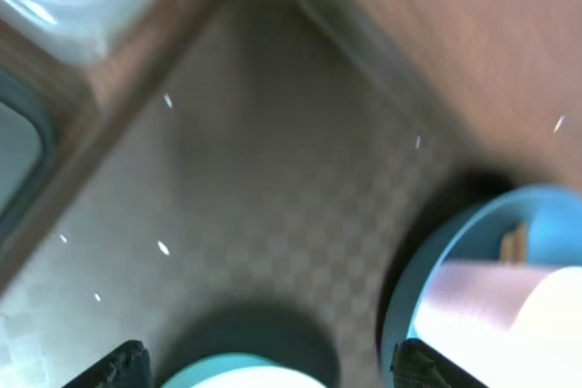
Measured sideways from the fingers, the position of the light blue cup at (575, 239) is 0.216 m right.
The z-distance from the camera to the light blue cup at (575, 239) is 0.288 m.
